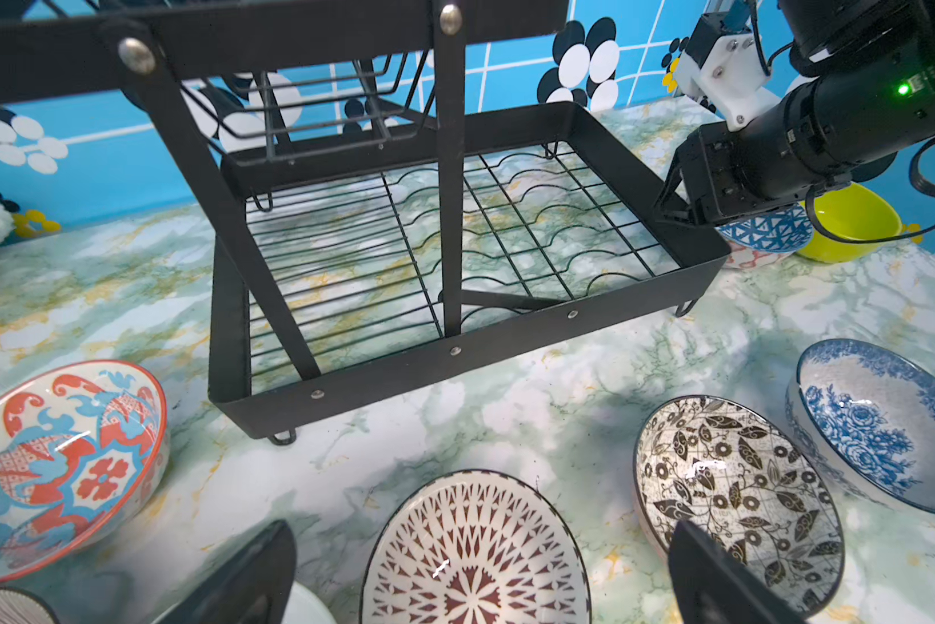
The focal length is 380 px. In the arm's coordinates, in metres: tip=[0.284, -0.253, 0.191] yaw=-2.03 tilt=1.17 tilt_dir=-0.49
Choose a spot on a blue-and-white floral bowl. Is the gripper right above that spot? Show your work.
Blue-and-white floral bowl: pixel (888, 432)
Spot straight below the gripper: (454, 616)
Error right in the picture: about 0.337 m
Error up in the picture: about 0.108 m
Picture right, in the arm's axes = (cos(yaw), sin(yaw)) = (cos(-2.03), sin(-2.03)) = (-0.443, -0.896)
Picture up, in the arm's axes = (-sin(yaw), cos(yaw)) = (0.896, -0.443)
Move = error right * picture right + error up * picture up = 0.337 * (-0.443, -0.896) + 0.108 * (0.896, -0.443) = (-0.053, -0.350) m
New position = tip + move = (0.284, -0.253) + (-0.053, -0.350) = (0.231, -0.603) m
Length of the move = sqrt((-0.053)^2 + (-0.350)^2) = 0.354 m
Lined up (within 0.02 m)? 0.354 >= 0.02, so no
